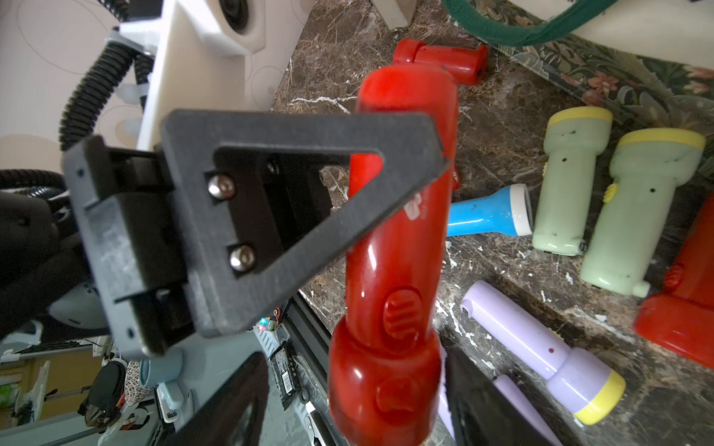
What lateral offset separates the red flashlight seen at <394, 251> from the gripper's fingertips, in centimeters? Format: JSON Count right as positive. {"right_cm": 1.2}
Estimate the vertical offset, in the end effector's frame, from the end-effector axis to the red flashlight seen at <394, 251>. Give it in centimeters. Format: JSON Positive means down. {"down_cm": -4.5}
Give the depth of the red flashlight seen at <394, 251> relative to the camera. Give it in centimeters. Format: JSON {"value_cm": 7.9}
